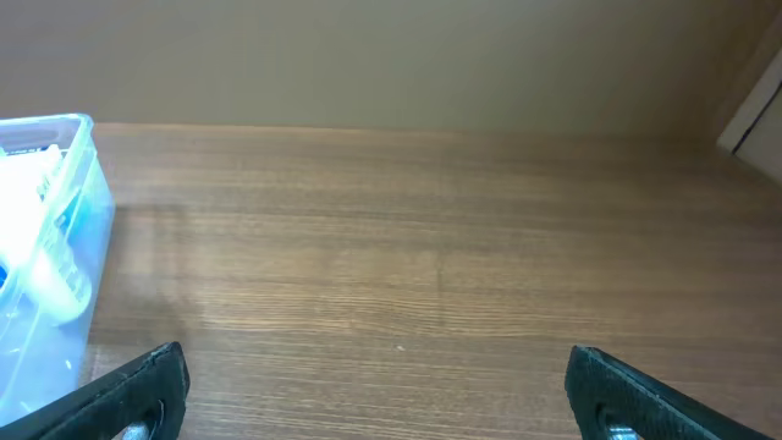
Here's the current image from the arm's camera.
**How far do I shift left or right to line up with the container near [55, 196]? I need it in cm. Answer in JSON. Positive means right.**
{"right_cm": -22.5}

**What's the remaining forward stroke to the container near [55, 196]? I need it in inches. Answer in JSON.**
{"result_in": 6.9}

